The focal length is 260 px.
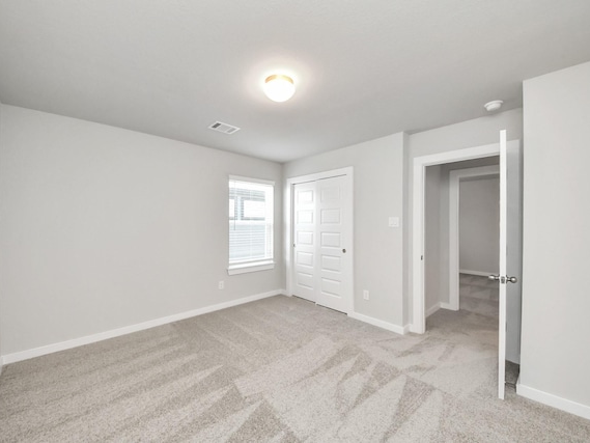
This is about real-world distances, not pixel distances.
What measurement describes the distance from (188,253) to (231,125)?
1.88m

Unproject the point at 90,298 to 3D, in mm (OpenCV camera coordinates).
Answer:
(-2272, 853, 2873)

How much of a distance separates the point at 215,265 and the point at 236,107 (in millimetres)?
2363

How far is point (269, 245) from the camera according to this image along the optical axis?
4706 millimetres

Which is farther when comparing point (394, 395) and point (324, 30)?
point (394, 395)

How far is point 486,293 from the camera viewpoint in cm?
483

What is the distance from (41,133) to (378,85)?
10.8 ft

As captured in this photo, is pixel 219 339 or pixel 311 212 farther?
pixel 311 212

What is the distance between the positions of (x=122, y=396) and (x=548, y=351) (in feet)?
10.6

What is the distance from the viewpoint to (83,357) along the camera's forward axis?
2.55 m

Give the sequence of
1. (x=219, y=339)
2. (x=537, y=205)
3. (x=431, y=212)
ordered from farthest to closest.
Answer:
1. (x=431, y=212)
2. (x=219, y=339)
3. (x=537, y=205)

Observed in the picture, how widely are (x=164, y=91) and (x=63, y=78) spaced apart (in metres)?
0.71

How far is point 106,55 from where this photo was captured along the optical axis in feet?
5.68

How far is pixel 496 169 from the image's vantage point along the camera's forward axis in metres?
3.76

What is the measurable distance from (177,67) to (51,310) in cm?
273

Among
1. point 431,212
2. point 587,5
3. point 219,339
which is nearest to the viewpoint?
point 587,5

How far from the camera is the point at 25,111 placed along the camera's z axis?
8.32ft

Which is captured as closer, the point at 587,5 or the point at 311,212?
the point at 587,5

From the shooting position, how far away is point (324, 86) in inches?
82.6

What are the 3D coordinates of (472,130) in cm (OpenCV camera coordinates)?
(190, -98, 274)

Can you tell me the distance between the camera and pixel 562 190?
6.04ft

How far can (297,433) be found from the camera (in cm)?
162

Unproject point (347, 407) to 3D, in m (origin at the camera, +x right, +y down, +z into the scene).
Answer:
(0.38, 1.34, 1.85)
